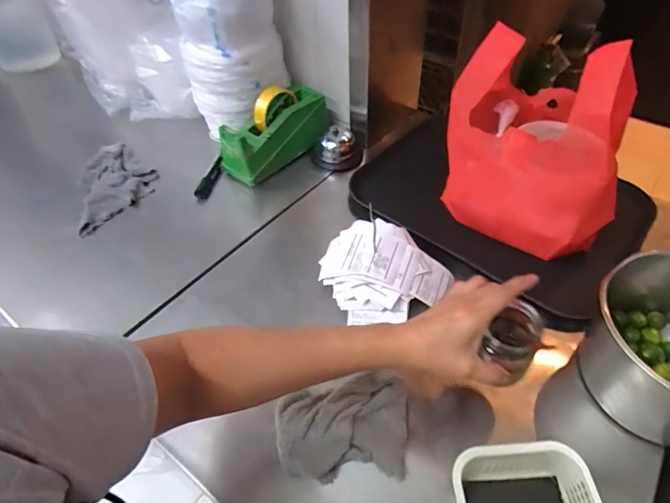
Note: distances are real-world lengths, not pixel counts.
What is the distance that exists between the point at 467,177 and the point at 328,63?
16.58 inches

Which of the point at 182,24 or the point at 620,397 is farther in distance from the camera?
the point at 182,24

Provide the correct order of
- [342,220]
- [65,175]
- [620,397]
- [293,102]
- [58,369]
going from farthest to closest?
1. [65,175]
2. [293,102]
3. [342,220]
4. [620,397]
5. [58,369]

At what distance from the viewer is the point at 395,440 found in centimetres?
45.1

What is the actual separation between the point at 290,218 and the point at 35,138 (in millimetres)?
925

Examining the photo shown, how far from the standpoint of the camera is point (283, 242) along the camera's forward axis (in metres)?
0.655

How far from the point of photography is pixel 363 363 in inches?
15.91

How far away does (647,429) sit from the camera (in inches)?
17.42

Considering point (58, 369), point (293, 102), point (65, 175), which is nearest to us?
point (58, 369)

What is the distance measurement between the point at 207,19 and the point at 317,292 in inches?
17.41

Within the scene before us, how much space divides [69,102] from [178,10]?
0.620 metres

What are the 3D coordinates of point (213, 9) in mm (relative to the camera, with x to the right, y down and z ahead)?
(-178, -361, 654)

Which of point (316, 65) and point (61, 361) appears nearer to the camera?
point (61, 361)

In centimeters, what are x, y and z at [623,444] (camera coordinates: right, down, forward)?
(35.2, 23.5, 49.0)

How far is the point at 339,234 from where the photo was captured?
637 millimetres

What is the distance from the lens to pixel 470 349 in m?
0.391

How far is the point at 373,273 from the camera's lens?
0.560 metres

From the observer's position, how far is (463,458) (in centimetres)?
40.3

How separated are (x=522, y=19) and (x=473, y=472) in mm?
1756

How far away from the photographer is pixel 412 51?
0.796 meters

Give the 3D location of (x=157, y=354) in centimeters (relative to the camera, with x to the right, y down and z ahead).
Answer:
(-13.8, 8.1, 34.8)

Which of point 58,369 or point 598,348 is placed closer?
point 58,369

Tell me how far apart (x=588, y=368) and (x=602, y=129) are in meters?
0.289
